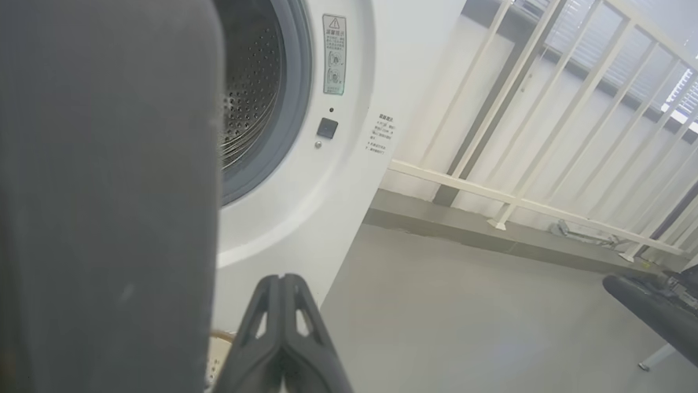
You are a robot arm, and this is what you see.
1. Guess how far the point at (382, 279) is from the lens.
113.8 cm
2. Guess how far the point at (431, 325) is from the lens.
102.3 cm
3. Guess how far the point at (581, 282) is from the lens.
174.1 cm
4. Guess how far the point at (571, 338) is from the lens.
125.1 cm
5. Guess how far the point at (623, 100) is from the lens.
148.0 cm
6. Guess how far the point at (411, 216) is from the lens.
152.2 cm
